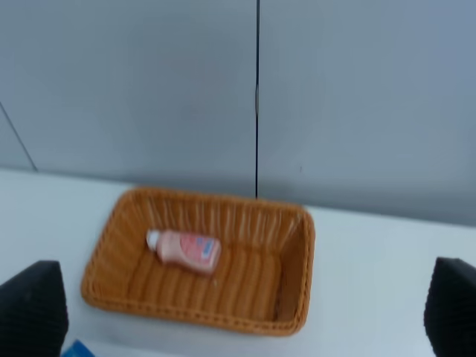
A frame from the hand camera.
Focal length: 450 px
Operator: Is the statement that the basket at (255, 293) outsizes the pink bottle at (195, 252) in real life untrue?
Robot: no
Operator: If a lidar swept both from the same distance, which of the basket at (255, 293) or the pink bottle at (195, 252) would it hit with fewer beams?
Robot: the pink bottle
